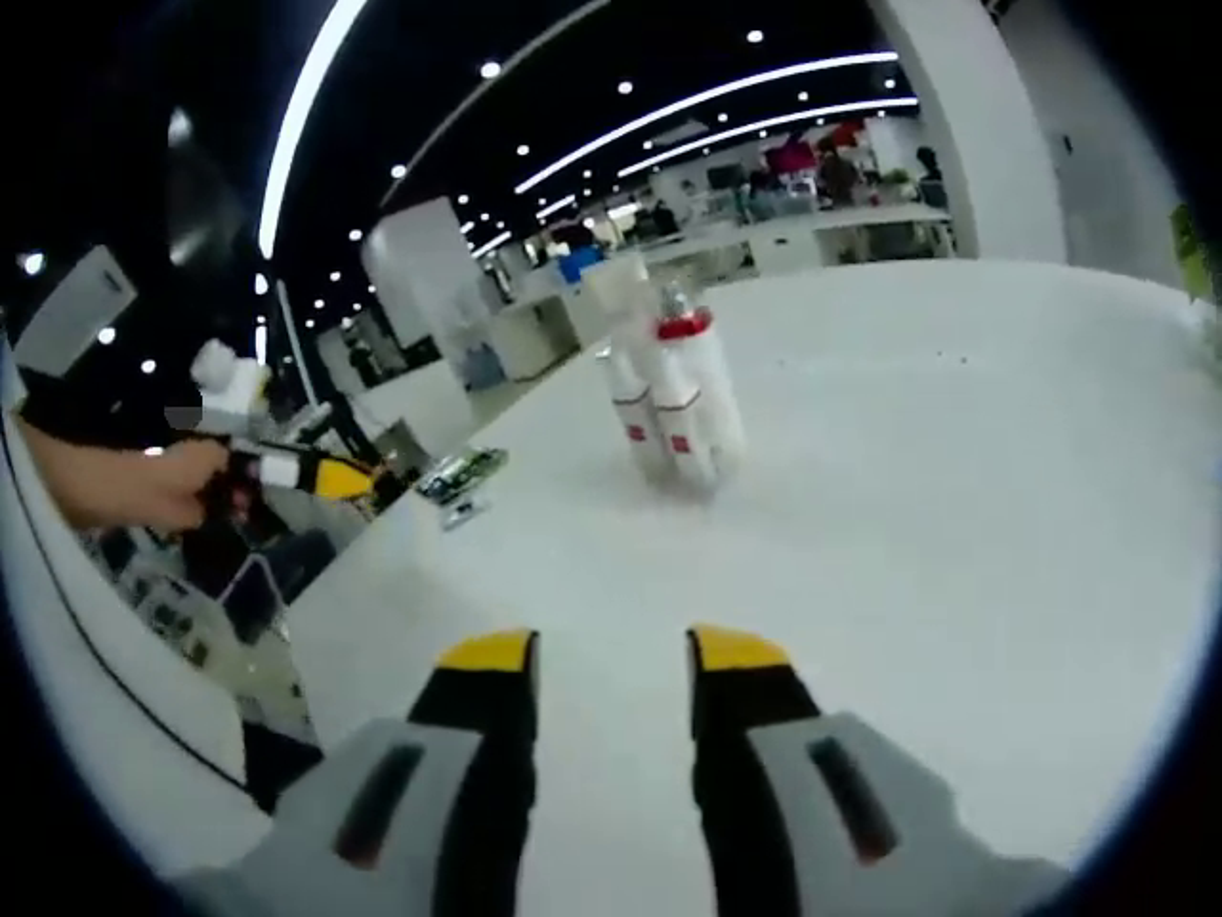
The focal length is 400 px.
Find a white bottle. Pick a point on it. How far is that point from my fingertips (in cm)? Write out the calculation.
Where the fingertips would meet: pixel (646, 616), depth ≈ 12.8 cm
White bottle: pixel (631, 392), depth ≈ 30.1 cm
Forward = object depth - fingertip depth = 30.1 - 12.8 = 17.3 cm
Right of the fingertips ≈ 0.2 cm
Down from the fingertips ≈ -10.1 cm
Distance = √(forward² + right² + down²) = √(17.3² + 0.2² + (-10.1)²) = 20.0 cm
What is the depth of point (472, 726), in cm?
6.0
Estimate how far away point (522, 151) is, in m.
3.752
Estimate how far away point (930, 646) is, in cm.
13.0
